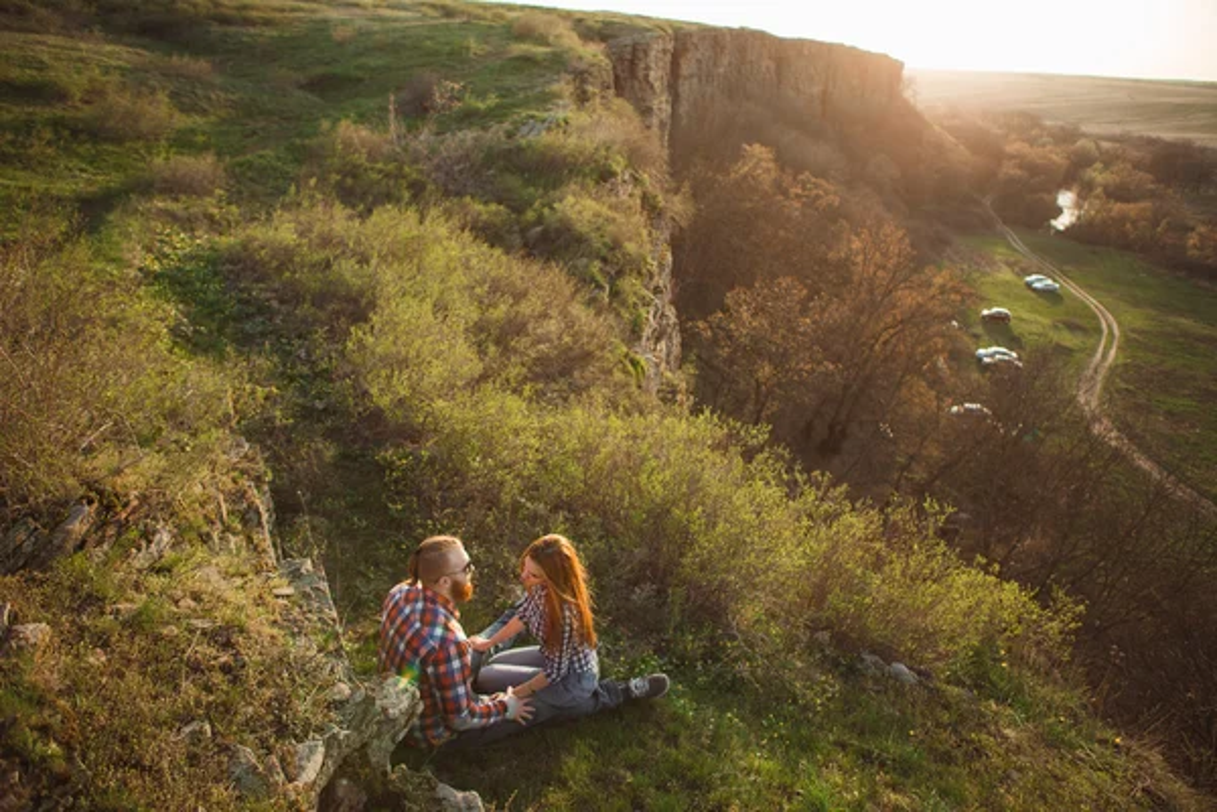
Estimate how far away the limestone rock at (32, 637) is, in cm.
286.2
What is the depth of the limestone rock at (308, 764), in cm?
319.1
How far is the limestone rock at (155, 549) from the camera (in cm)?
388.9
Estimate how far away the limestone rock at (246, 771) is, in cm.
295.1
